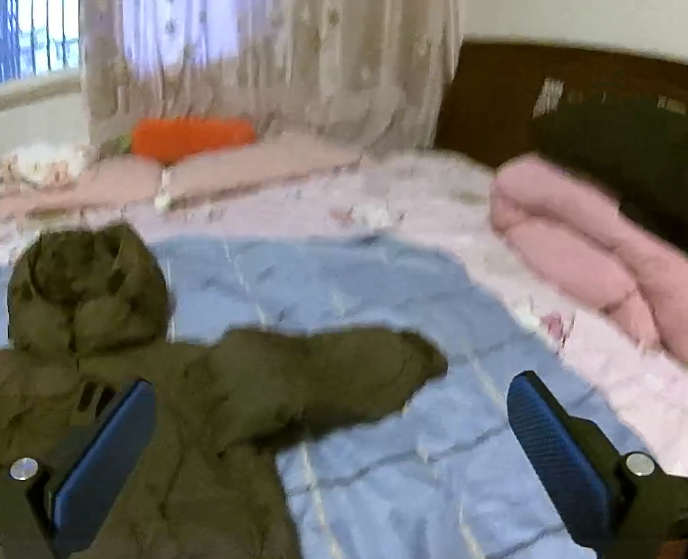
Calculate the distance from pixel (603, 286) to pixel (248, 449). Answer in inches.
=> Around 26.4 in.
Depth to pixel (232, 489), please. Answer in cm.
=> Around 39.2 cm.
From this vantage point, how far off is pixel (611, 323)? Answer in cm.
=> Around 66.4 cm.
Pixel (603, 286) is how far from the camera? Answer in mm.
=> Around 685 mm.
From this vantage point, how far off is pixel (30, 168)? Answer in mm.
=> Around 1098 mm.
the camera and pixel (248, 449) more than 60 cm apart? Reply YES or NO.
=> NO.
